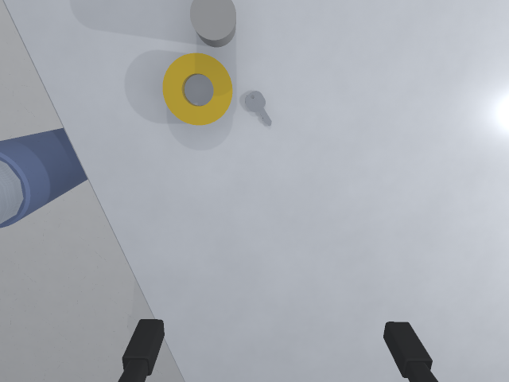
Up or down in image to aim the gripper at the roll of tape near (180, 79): up
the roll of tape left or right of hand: left
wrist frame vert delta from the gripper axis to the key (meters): up 0.064
